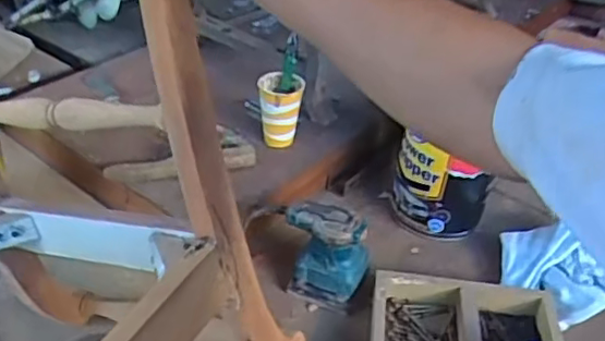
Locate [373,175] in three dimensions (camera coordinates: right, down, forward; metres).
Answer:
(0.136, 0.010, 1.261)

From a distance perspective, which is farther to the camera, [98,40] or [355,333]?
[98,40]

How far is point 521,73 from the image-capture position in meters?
0.363

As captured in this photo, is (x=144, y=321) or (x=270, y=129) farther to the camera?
(x=270, y=129)

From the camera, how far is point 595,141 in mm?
314

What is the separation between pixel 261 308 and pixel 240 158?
18.21 inches

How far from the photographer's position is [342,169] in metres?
1.271

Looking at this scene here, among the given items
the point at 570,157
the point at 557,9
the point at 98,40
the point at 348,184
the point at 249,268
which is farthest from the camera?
the point at 557,9

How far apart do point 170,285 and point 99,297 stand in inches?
15.40

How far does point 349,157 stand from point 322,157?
0.081 meters

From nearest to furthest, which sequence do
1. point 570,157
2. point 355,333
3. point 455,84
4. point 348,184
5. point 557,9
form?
point 570,157 < point 455,84 < point 355,333 < point 348,184 < point 557,9

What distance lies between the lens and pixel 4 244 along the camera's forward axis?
758mm

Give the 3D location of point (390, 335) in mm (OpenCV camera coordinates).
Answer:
(124, 232, 924)

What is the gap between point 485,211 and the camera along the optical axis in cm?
115.4

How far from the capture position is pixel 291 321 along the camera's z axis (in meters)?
0.945

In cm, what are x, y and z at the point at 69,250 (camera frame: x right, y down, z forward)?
(-26.8, 9.1, 75.2)

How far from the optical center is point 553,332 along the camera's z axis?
3.065 ft

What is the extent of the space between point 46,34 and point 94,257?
3.598 ft

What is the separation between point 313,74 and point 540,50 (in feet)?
2.689

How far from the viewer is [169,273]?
0.586m

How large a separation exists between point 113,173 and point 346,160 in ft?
1.460

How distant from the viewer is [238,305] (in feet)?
2.127

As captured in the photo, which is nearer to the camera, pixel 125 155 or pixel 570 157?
pixel 570 157
